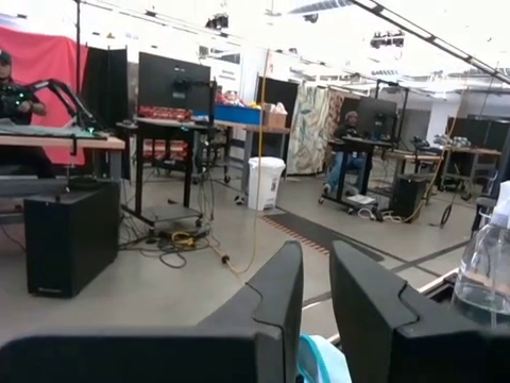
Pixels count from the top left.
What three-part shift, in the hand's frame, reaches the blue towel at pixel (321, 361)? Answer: 2.4 centimeters right, 20.5 centimeters down, 15.7 centimeters forward
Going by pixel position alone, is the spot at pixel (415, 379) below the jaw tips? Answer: yes
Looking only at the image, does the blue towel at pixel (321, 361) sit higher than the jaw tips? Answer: no
